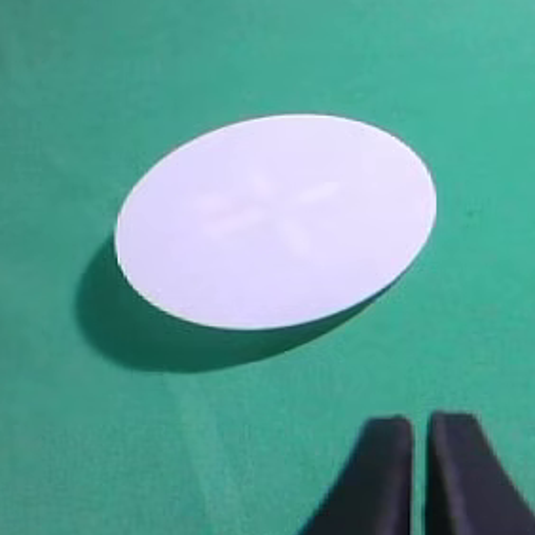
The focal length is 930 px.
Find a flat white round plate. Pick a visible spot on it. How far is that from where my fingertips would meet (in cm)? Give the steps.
Where the fingertips would meet: pixel (423, 486), depth ≈ 12.0 cm
Flat white round plate: pixel (276, 219), depth ≈ 34.2 cm
Ahead = object depth - fingertip depth = 34.2 - 12.0 = 22.2 cm
Right of the fingertips ≈ -5.0 cm
Down from the fingertips ≈ -4.0 cm
Total distance = sqrt(ahead^2 + right^2 + down^2) = sqrt(22.2^2 + (-5.0)^2 + (-4.0)^2) = 23.1 cm
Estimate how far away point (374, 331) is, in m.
0.301
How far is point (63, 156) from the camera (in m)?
0.419
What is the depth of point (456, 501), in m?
0.093
